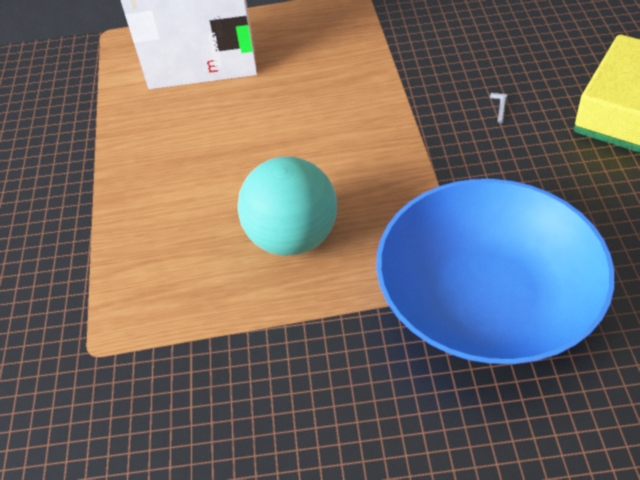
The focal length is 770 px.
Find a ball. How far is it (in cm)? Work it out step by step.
Position in the image: (287, 206)
Edge pixels: (287, 156), (287, 255)
Apparent size = 255 − 156 = 99 px
Real size ≈ 6.6 cm
Depth = focal length × real size / apparent size = 770 × 6.6 / 99 = 51.3 cm
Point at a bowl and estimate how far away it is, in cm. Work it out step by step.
Position in the image: (495, 271)
Edge pixels: (377, 271), (613, 271)
Apparent size = 613 − 377 = 236 px
Real size ≈ 14.6 cm
Depth = focal length × real size / apparent size = 770 × 14.6 / 236 = 47.6 cm
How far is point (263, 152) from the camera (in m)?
0.62
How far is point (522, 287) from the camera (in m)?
0.51
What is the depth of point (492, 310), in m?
0.50
